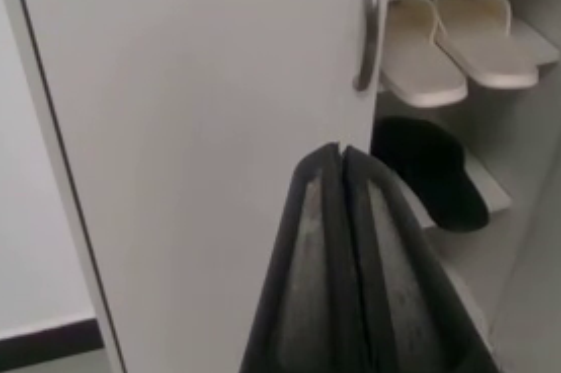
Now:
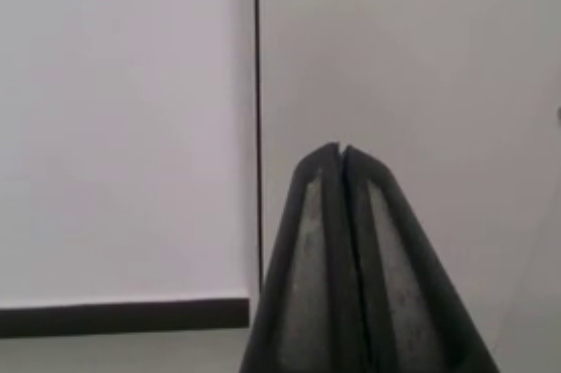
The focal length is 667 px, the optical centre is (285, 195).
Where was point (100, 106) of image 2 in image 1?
out of view
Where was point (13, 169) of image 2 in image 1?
out of view
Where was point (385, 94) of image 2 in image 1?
[181, 89]
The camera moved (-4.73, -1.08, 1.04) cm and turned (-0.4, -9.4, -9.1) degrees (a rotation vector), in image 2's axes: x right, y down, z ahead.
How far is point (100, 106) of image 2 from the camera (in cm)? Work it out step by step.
In image 1: out of view, so can't triangulate
Depth by eye: about 70.4 cm
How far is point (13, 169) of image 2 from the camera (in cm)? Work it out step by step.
In image 1: out of view, so can't triangulate
Depth by eye: about 75.1 cm
